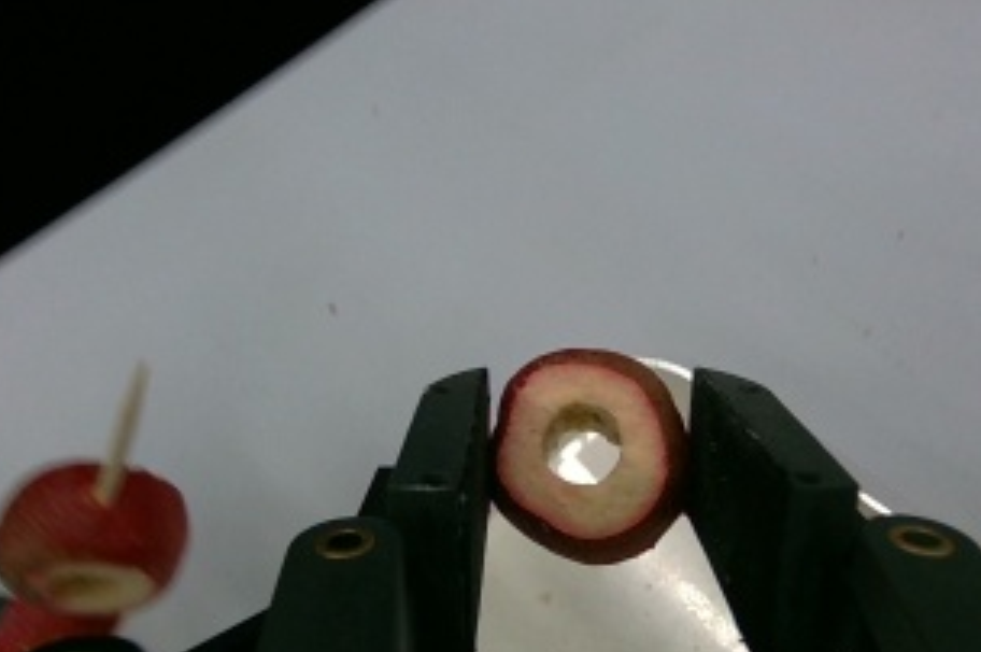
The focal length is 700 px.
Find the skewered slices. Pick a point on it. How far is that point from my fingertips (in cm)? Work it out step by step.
Where the fingertips would meet: pixel (586, 421), depth: about 11.2 cm
Skewered slices: pixel (91, 534), depth: about 11.6 cm
Forward = object depth - fingertip depth = 11.6 - 11.2 = 0.4 cm
Right of the fingertips: about -8.2 cm
Down from the fingertips: about 1.9 cm
Distance = sqrt(forward^2 + right^2 + down^2) = sqrt(0.4^2 + (-8.2)^2 + 1.9^2) = 8.4 cm
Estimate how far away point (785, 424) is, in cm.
8.0
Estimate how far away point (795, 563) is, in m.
0.069
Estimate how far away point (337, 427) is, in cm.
25.4
